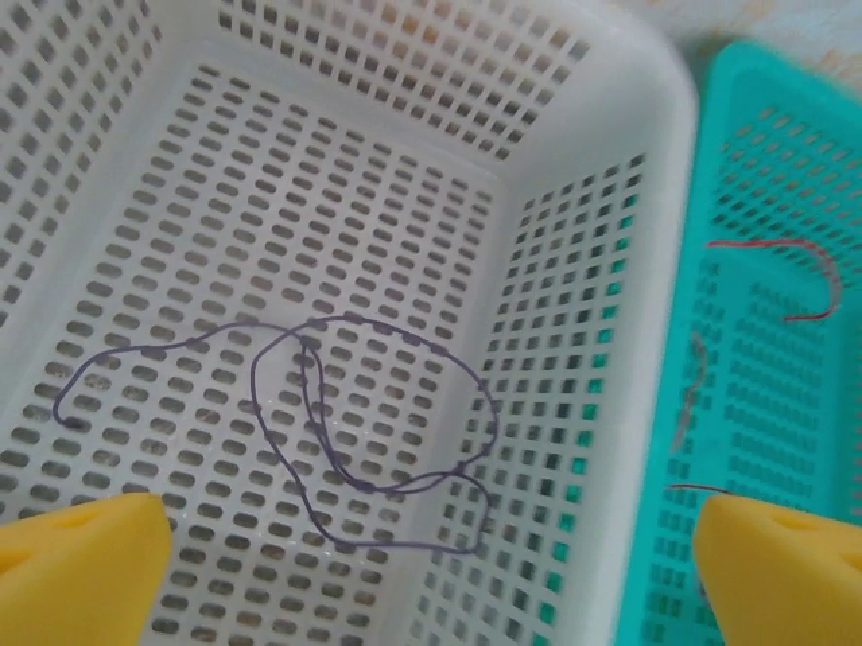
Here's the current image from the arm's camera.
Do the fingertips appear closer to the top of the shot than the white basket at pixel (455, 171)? No.
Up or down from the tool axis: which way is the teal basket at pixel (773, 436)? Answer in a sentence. In the end effector's frame, the vertical direction toward the teal basket at pixel (773, 436) is down.
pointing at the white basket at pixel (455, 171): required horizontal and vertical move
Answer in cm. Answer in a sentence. For a straight-on approach to the white basket at pixel (455, 171), shift the end effector 1.3 cm right and 2.0 cm up.
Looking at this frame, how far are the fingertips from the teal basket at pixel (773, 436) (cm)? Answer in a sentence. The separation between the fingertips and the teal basket at pixel (773, 436) measures 33.7 cm.
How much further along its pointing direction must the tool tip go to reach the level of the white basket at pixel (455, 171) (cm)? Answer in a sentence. The axial distance from the jaws to the white basket at pixel (455, 171) is 23.7 cm.
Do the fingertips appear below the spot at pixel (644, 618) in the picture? No.
